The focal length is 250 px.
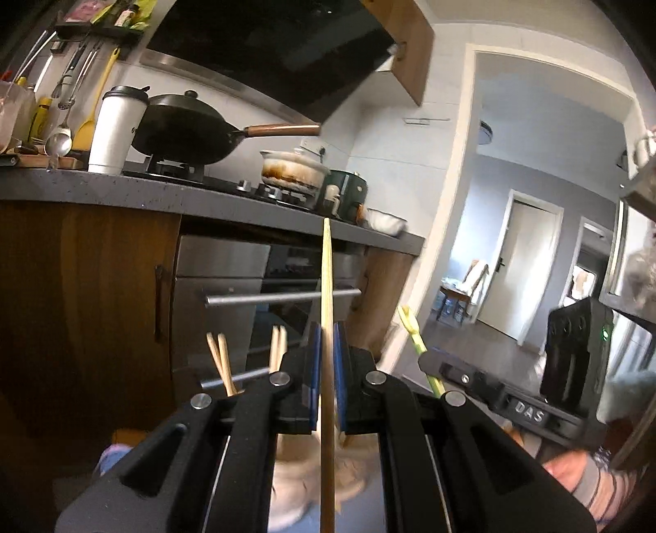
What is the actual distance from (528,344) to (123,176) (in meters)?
4.18

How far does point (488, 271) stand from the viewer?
2718 millimetres

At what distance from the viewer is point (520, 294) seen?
287.3 cm

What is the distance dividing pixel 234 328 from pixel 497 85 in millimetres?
2960

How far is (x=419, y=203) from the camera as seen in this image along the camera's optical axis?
1.14 meters

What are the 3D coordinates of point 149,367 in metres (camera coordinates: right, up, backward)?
(-0.353, -0.197, -0.389)

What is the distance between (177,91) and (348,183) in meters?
0.90

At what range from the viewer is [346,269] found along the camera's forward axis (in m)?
0.77

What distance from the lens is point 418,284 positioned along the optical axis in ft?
3.73

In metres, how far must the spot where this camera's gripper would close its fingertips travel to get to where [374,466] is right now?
0.18

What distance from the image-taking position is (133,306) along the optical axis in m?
0.34

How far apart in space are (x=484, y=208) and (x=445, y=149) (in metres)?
2.64

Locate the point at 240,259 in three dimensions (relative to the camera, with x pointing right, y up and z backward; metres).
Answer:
(-0.169, 0.020, -0.487)

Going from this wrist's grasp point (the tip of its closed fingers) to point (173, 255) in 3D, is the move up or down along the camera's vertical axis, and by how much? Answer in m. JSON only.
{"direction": "up", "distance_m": 0.059}

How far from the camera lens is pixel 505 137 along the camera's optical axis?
7.876 feet

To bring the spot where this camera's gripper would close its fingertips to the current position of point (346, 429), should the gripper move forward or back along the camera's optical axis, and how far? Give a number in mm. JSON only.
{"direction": "back", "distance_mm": 64}

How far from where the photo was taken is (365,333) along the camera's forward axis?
3.440 ft

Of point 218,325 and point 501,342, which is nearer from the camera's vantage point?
point 218,325

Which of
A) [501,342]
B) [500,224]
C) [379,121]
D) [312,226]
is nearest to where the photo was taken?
[312,226]

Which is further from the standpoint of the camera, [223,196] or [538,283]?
[538,283]

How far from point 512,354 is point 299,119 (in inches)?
125.46

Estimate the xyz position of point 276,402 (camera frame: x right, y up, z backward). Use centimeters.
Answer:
(-1.6, -4.3, -7.2)

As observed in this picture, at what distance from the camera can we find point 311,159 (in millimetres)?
783

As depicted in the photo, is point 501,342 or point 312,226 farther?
point 501,342

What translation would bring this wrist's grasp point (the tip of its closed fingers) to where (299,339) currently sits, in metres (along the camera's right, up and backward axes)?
(-0.073, -0.172, -0.591)

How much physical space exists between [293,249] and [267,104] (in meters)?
0.73

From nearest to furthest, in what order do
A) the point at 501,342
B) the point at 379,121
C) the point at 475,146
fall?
the point at 475,146 < the point at 379,121 < the point at 501,342
